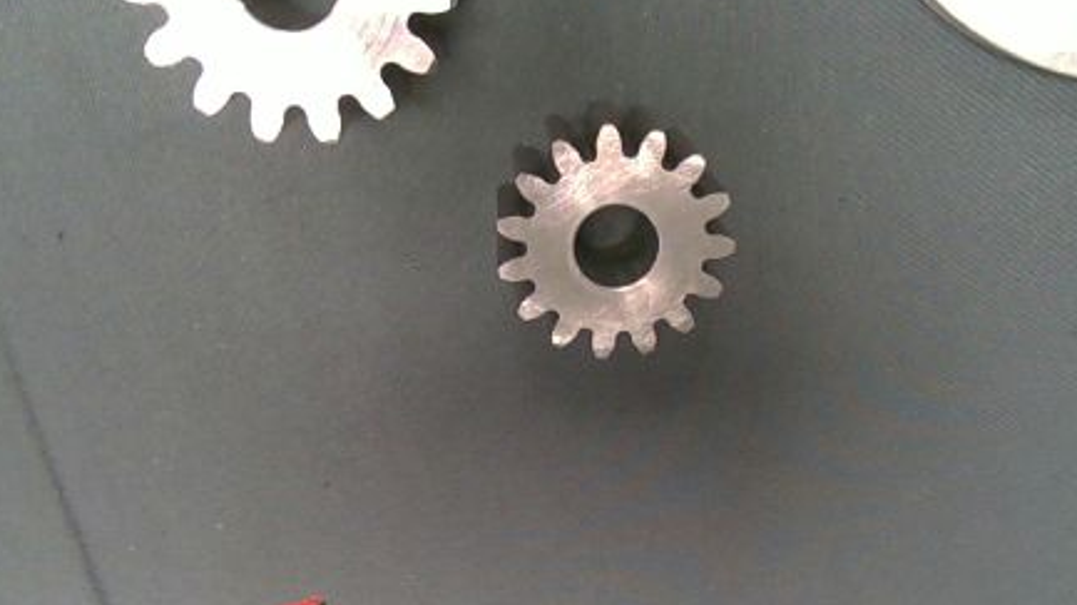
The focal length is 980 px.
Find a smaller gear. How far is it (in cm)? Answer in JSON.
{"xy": [620, 242], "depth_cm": 18.3}
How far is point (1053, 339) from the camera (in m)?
0.215
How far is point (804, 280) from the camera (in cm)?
20.6
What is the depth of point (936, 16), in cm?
18.2
